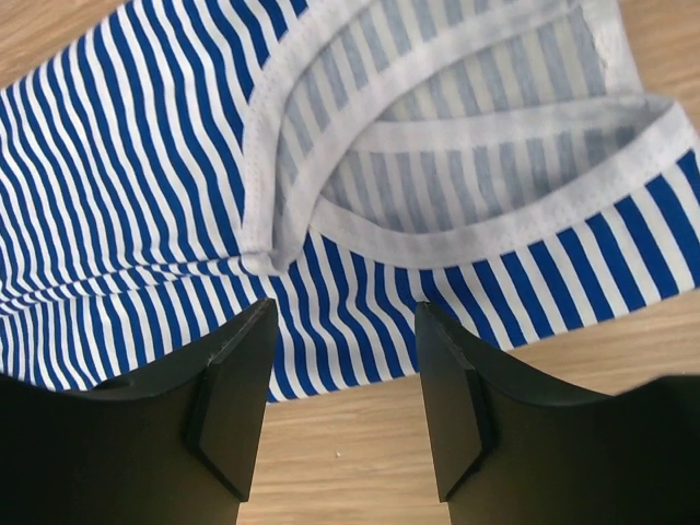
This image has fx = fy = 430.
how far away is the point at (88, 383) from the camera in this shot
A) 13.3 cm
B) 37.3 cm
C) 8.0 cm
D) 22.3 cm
D
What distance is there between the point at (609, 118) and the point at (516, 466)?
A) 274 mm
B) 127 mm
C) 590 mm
B
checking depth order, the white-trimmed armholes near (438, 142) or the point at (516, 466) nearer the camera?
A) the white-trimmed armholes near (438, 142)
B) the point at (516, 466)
B
